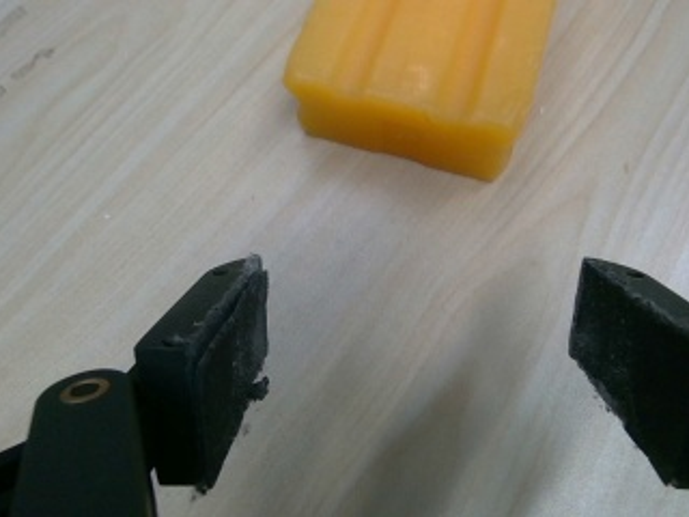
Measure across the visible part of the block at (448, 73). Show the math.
Actual size ≈ 7.0 cm
Endpoints: (300, 36), (532, 94)
Size in pixels = √((532 − 300)² + (94 − 36)²) = 239 px
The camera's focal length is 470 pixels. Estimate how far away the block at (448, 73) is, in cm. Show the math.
Distance from the camera = focal length × actual size ÷ size in pixels = 470 × 7.0 ÷ 239 = 13.8 cm
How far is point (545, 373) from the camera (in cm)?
13.3
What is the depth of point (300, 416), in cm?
13.2
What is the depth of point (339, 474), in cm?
12.7
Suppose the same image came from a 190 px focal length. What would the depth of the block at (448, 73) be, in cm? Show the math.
Distance from the camera = focal length × actual size ÷ size in pixels = 190 × 7.0 ÷ 239 = 5.6 cm
